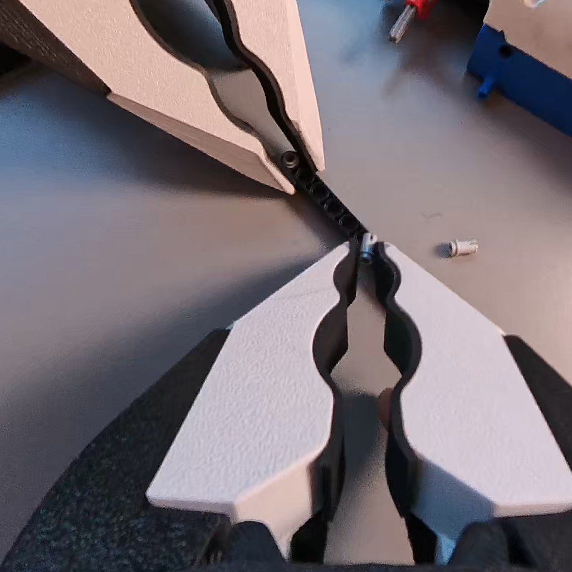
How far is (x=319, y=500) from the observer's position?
0.073m

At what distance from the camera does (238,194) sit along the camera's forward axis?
6.97 inches

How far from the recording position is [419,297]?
10.2 centimetres

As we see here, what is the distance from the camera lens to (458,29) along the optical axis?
0.587ft

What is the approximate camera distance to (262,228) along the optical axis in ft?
0.567

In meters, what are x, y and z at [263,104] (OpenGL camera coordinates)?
(-0.005, 0.072, -0.184)

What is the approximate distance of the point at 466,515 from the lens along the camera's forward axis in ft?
0.203

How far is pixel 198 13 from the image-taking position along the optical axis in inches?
7.73

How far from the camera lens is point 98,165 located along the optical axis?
0.615 feet

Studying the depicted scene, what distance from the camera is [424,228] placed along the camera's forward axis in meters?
0.163
